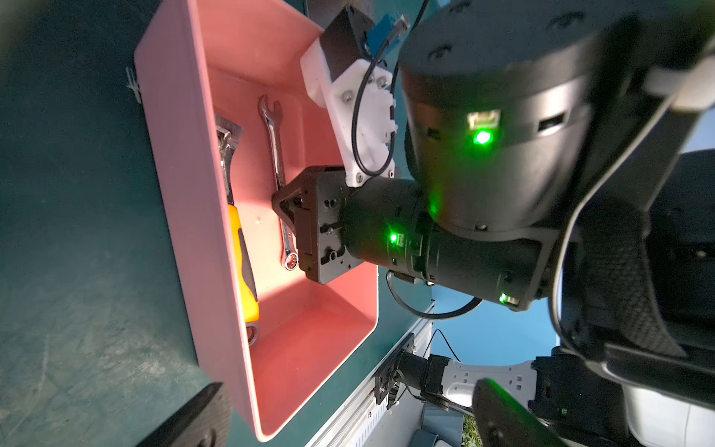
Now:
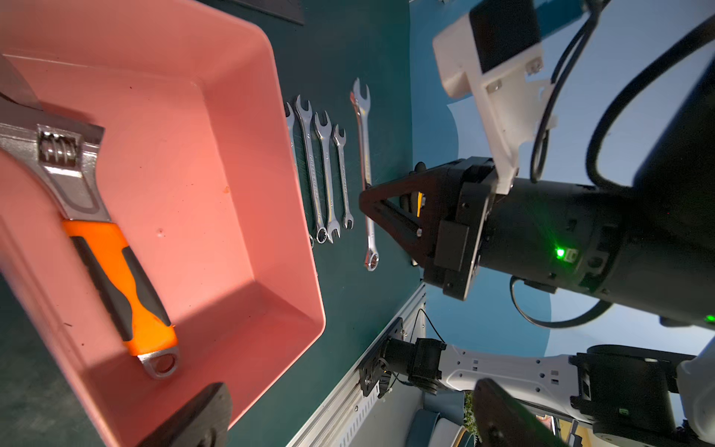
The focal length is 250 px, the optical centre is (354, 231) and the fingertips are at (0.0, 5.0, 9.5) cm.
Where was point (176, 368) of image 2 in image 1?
[255, 339]
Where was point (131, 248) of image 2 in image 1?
[241, 229]
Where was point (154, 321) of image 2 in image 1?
[249, 294]
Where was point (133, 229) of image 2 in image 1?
[243, 214]
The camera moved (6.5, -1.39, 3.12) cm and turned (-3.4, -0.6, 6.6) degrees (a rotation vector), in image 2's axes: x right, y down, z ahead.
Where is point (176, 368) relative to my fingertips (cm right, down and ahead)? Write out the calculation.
In image 1: (255, 339)
Lens distortion: small
With the camera's turn undone = (255, 339) rotated by (3.4, 0.6, -6.6) degrees = (272, 332)
Parallax in x = 272 - 176 = 96 px
Pixels from centre = 272 - 354 = -82 px
Depth = (focal length · move right - pixels from centre · move ahead) / parallax = (250 · 6.5 - (-82) · 3.12) / 96 = (1625 - (-255.84)) / 96 = 1880.84 / 96 = 19.6 cm
Right of the camera ≈ -14.0 cm
Down from the camera ≈ 10.0 cm
Offset = (right, down, depth) - fingertips = (-14.0, 10.0, 19.6) - (0.0, 5.0, 9.5) = (-14.0, 5.0, 10.1) cm
If I closed now, would that point be between the fingertips? no
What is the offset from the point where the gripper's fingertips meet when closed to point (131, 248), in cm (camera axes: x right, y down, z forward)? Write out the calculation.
In image 1: (241, 229)
Lens distortion: small
With the camera's turn undone = (241, 229) rotated by (3.4, 0.6, -6.6) degrees = (244, 227)
Parallax in x = 244 - 131 = 113 px
Pixels from centre = 244 - 354 = -110 px
Depth = (focal length · move right - pixels from centre · move ahead) / parallax = (250 · 6.5 - (-110) · 3.12) / 113 = (1625 - (-343.2)) / 113 = 1968.2 / 113 = 17.4 cm
Right of the camera = (x - centre x) · depth / focal length = (131 - 354) · 17.4 / 250 = -15.5 cm
Down from the camera = (y - centre y) · depth / focal length = (248 - 231) · 17.4 / 250 = 1.2 cm
Offset = (right, down, depth) - fingertips = (-15.5, 1.2, 17.4) - (0.0, 5.0, 9.5) = (-15.5, -3.8, 7.9) cm
If I closed now, would that point be between the fingertips? no
